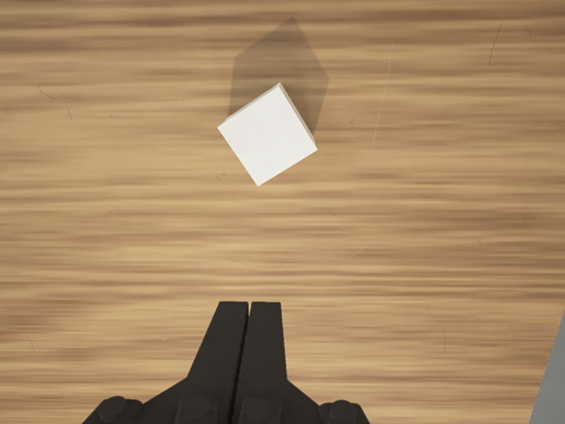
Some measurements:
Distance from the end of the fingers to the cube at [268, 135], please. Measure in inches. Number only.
3.8
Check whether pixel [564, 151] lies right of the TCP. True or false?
true
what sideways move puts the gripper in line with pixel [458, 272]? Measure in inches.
right: 4.6
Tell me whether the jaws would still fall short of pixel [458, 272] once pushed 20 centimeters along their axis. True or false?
false
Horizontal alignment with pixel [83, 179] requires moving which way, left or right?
left
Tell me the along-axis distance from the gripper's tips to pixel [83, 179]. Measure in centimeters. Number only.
12.2
